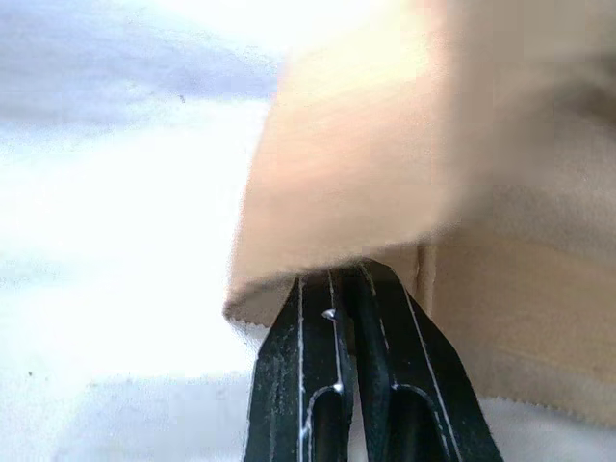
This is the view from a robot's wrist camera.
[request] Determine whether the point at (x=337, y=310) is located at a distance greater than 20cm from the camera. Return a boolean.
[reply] false
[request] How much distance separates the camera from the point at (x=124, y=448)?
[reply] 7.6cm
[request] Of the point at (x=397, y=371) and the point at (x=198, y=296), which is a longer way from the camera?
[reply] the point at (x=198, y=296)
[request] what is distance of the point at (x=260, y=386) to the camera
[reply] 6.2cm
